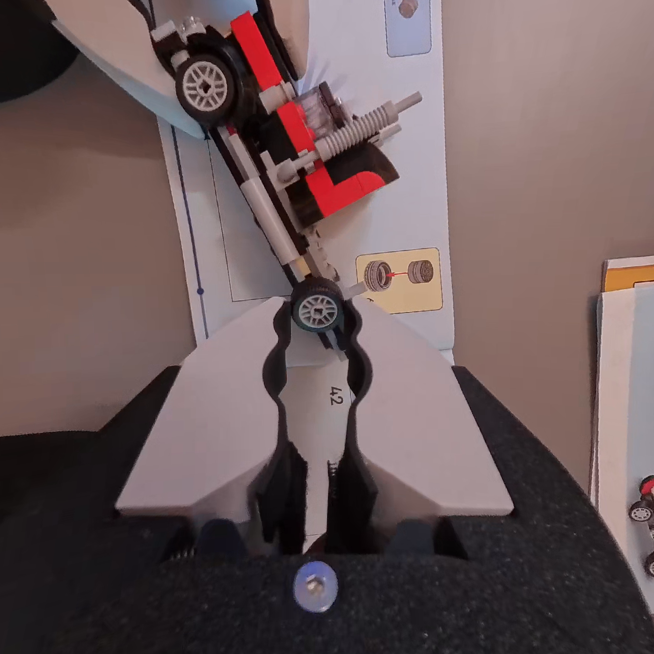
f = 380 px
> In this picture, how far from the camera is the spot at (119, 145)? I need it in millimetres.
Roughly 168 millimetres from the viewpoint.
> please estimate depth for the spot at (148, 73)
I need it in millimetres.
Looks like 128 millimetres.
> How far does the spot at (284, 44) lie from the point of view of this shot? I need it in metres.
0.14 metres, roughly.
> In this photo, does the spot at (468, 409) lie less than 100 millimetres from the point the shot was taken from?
yep
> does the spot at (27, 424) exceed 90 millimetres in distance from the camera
yep
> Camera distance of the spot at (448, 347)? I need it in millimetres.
Approximately 191 millimetres.
